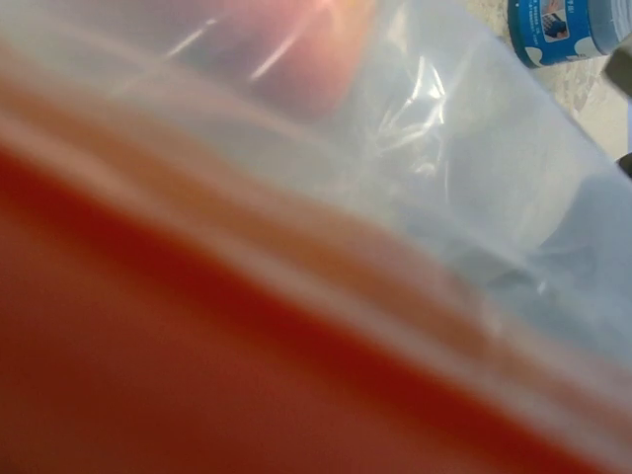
1. Depth order question: does point <543, 32> come after point <217, 78> going away from the camera?
Yep
2. Depth order question: does point <414, 233> come after point <254, 111> going away from the camera?
Yep
3. Depth order question: does point <484, 57> come after point <324, 130> going away from the camera?
Yep
4. Say the depth of point <297, 139>. Answer in a sentence.
In this image, the depth of point <297, 139> is roughly 0.181m.
5. Say how far point <254, 111> is from point <297, 139>. Answer in a sentence.
Going straight from point <254, 111> to point <297, 139> covers 0.023m.
6. What's the spatial distance between point <217, 78> and point <324, 130>? Tell me briefly.
Straight-line distance, point <217, 78> to point <324, 130>: 0.053m.
